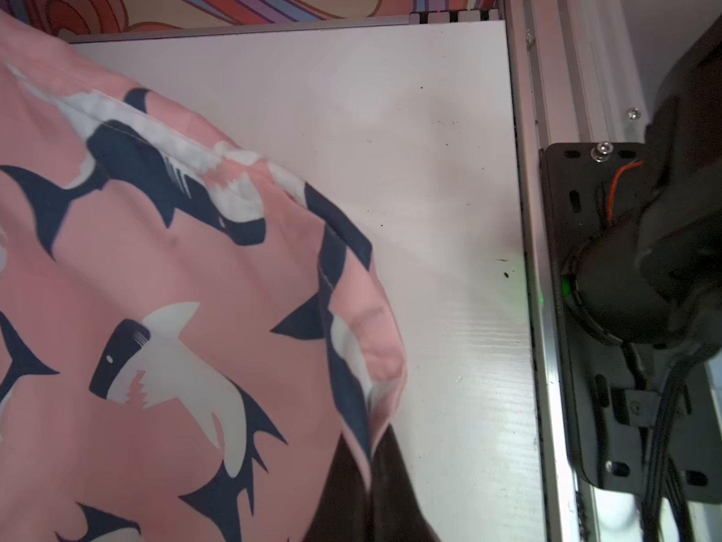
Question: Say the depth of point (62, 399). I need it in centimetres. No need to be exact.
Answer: 17 cm.

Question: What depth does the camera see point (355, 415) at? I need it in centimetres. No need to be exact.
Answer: The depth is 8 cm.

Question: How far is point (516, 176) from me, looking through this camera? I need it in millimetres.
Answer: Point (516, 176) sits about 218 mm away.

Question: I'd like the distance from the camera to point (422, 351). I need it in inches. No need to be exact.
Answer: Point (422, 351) sits about 7 in away.

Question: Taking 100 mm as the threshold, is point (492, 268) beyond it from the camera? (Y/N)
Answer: Y

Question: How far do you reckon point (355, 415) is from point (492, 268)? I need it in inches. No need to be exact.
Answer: Somewhere around 6 in.

